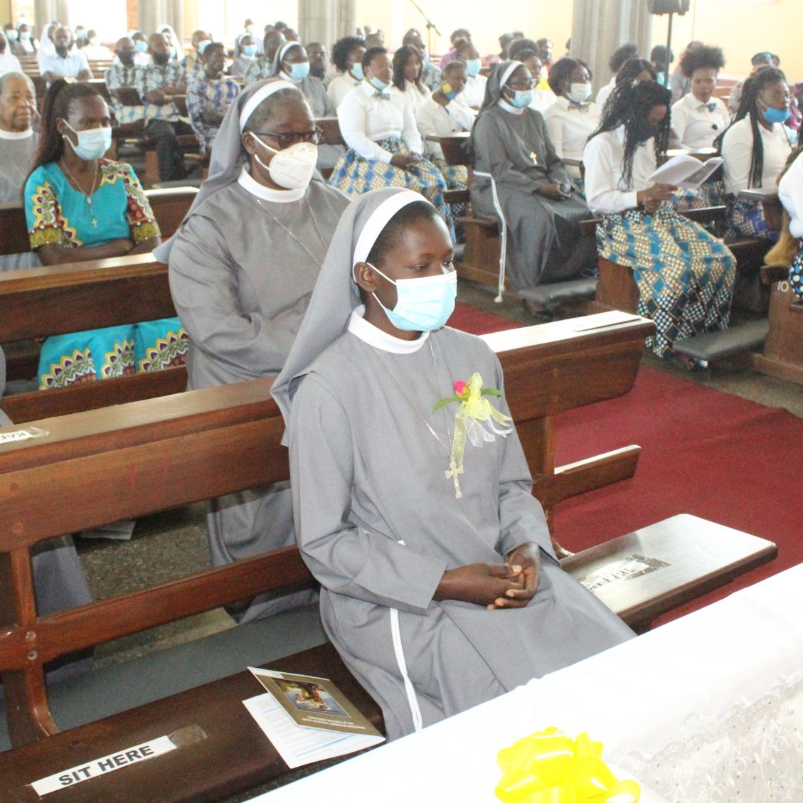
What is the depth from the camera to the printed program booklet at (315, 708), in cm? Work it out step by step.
Edges: (249, 668), (384, 740)
Physical size across the view ~ 26.5 cm
Size in the image = sqrt((384 - 249)**2 + (740 - 668)**2) = 153 px
Focal length ~ 1070 px
Depth = focal length * physical size / size in the image = 1070 * 26.5 / 153 = 185.3 cm
